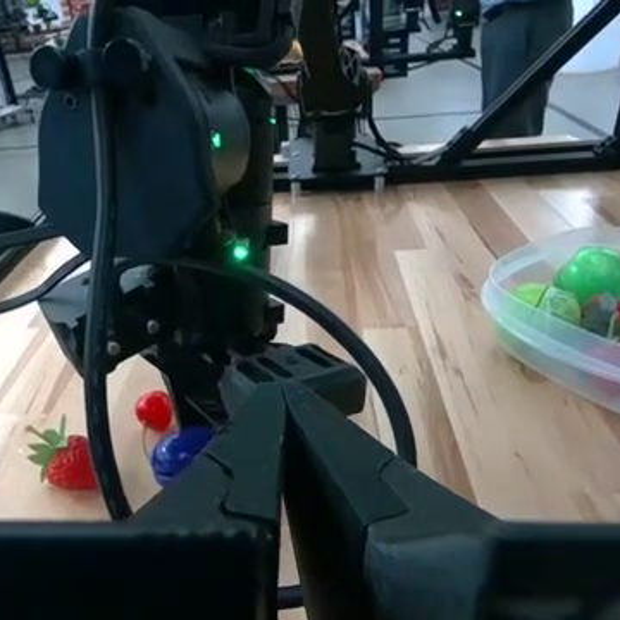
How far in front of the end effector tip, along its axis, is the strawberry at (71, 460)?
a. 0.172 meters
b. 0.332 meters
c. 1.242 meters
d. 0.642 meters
a
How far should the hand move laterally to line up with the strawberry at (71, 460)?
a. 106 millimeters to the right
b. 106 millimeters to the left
b
